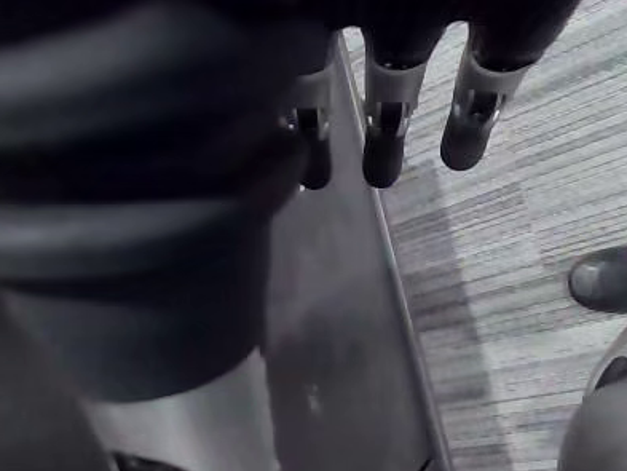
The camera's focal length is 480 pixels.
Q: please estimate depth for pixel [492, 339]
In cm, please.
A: Roughly 57.4 cm from the viewpoint.
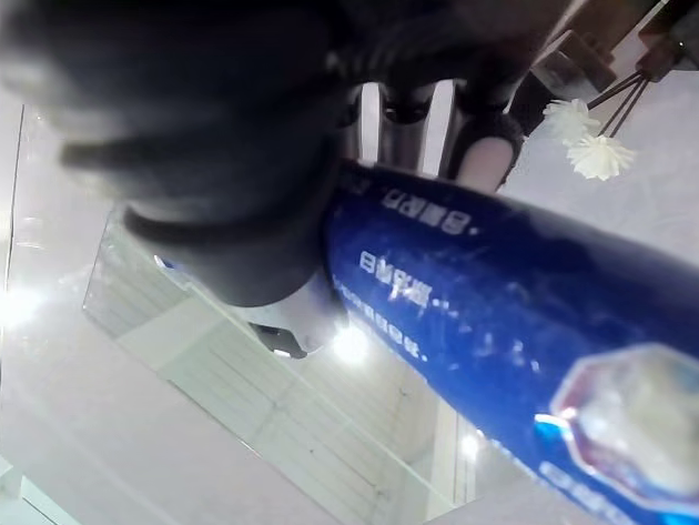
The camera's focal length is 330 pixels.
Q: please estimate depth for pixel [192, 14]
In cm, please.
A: Roughly 3.9 cm from the viewpoint.
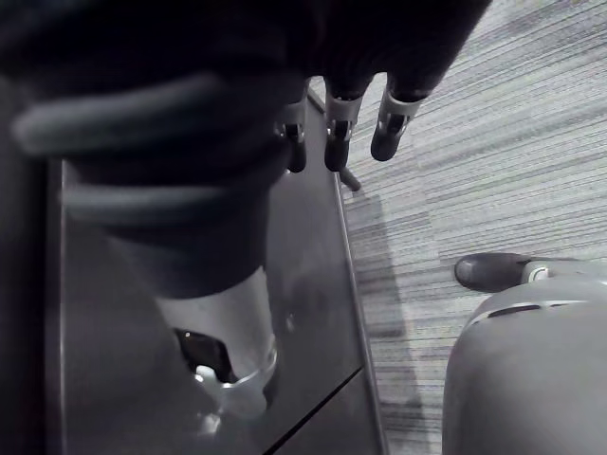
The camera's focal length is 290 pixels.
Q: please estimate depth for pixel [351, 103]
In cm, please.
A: Roughly 13.0 cm from the viewpoint.
